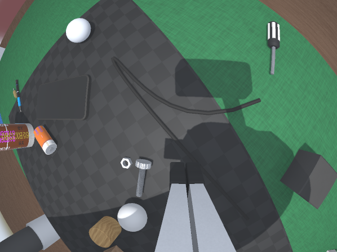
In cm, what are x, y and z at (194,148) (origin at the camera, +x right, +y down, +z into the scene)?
(3.0, 2.6, 18.5)

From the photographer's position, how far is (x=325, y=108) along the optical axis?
14.7cm

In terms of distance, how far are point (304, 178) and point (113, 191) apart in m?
0.246

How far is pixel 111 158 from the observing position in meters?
0.207

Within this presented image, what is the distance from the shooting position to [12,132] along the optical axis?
0.630 ft

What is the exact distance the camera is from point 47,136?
0.216 m

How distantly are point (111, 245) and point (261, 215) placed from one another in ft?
0.832

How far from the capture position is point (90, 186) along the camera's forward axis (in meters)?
0.216

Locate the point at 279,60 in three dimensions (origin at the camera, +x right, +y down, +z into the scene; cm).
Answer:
(14.8, -8.9, 16.2)

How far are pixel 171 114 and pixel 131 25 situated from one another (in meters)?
0.150

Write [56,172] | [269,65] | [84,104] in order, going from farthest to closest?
[56,172]
[84,104]
[269,65]

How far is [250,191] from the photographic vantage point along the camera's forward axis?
0.171m

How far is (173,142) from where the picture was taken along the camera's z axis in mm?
190

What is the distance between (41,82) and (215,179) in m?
0.358

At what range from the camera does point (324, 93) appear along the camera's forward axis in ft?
0.481

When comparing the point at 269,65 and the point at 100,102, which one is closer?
the point at 269,65

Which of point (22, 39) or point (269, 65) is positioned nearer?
point (269, 65)

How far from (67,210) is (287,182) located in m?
0.364

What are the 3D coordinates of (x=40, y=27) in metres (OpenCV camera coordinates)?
(-0.330, -0.254, 0.254)

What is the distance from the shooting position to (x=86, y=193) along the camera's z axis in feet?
0.715

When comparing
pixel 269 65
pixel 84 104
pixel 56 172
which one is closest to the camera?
pixel 269 65

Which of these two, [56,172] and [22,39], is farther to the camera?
[22,39]

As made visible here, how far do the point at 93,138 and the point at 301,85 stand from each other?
0.304m
